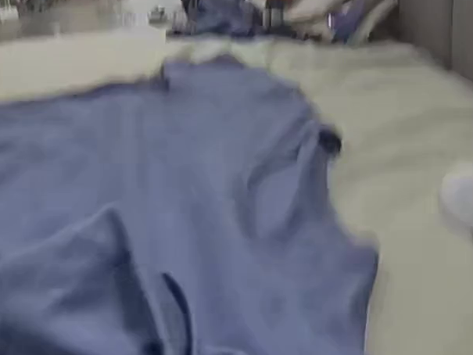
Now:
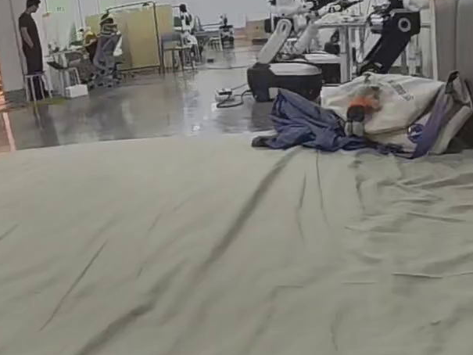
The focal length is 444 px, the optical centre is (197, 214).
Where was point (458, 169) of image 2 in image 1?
[378, 54]
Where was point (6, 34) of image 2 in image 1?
out of view
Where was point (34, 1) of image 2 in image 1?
out of view
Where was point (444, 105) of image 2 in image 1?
out of view
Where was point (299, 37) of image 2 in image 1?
out of view
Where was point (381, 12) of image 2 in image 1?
out of view
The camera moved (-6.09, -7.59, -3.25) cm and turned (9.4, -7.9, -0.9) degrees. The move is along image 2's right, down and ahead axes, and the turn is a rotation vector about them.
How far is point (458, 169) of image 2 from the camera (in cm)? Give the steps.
In image 1: (378, 54)
Lens distortion: too large to triangulate
Depth ≈ 72.8 cm
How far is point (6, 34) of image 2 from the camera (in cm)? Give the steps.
In image 1: out of view, so can't triangulate
Depth ≈ 650.8 cm
